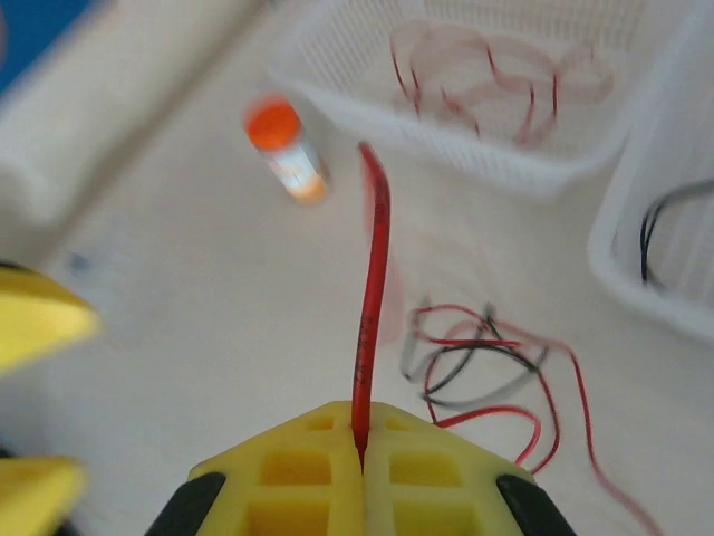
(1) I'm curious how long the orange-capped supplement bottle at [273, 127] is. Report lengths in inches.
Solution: My estimate is 4.6 inches.
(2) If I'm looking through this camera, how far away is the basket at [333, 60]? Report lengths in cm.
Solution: 50.5 centimeters or so.
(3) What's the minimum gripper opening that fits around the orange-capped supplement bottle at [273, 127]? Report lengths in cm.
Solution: That'd be about 4.6 centimeters.
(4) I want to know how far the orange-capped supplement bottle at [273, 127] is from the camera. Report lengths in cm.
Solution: The depth is 40.7 centimeters.
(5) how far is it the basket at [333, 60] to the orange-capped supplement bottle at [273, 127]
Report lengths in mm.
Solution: Close to 155 millimeters.
